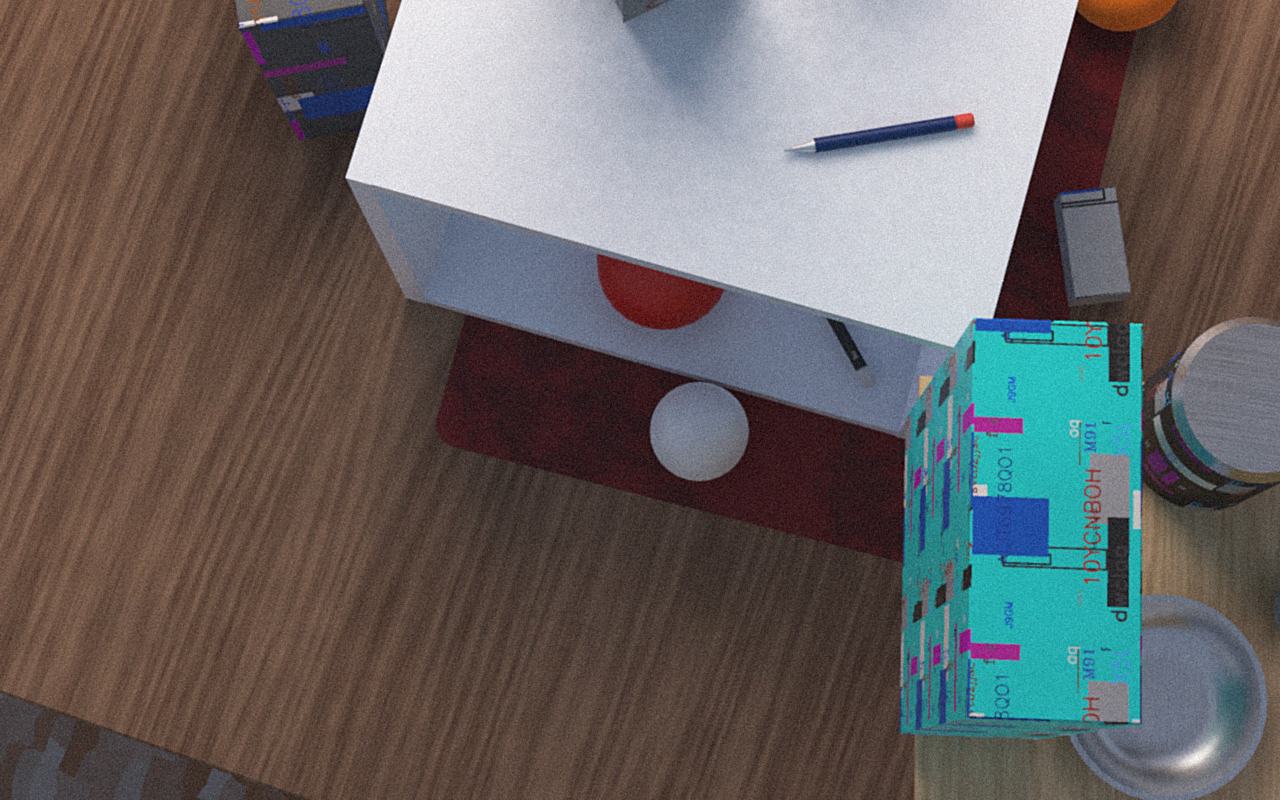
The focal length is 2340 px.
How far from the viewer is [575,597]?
4.573 ft

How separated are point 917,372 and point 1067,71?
0.223 m

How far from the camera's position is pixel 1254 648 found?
1.113m

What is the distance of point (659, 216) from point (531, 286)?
280 mm

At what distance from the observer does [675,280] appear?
134.0 centimetres

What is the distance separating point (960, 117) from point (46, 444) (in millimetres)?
602

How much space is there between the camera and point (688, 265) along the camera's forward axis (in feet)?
3.733

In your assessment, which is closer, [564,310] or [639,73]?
[639,73]

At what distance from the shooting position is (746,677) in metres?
1.385

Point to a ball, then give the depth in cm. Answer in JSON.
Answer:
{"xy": [699, 431], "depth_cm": 135.1}

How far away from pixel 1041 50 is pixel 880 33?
80 mm

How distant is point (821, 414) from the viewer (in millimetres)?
1410

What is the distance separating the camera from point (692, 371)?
140.2 centimetres

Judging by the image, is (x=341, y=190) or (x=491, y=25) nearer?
(x=491, y=25)

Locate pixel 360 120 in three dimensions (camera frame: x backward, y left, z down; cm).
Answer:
(-142.3, 17.0, -17.0)

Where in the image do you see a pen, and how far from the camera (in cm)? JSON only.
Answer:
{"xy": [886, 133], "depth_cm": 114.1}

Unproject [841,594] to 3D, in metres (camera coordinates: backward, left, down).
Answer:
(-1.393, -0.120, 0.116)

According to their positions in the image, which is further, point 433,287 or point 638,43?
point 433,287

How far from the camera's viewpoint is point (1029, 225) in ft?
4.688
